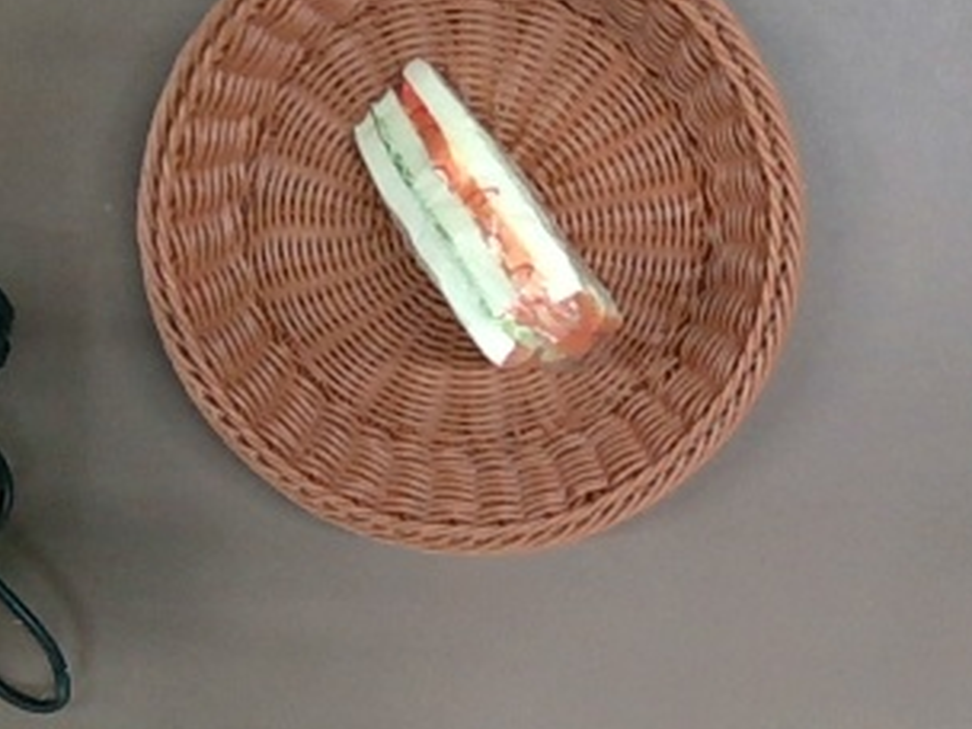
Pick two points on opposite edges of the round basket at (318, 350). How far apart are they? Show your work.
Real size ≈ 29.2 cm
Edges: (139, 220), (800, 220)
Size in pixels = 800 - 139 = 661 px
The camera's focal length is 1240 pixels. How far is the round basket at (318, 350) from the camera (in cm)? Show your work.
Distance = focal length · real size / size in pixels = 1240 · 29.2 / 661 = 54.8 cm
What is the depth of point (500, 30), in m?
0.561
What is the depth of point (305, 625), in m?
0.652
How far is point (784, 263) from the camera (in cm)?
55.2
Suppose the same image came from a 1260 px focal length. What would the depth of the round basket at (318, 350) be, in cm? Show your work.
Distance = focal length · real size / size in pixels = 1260 · 29.2 / 661 = 55.7 cm
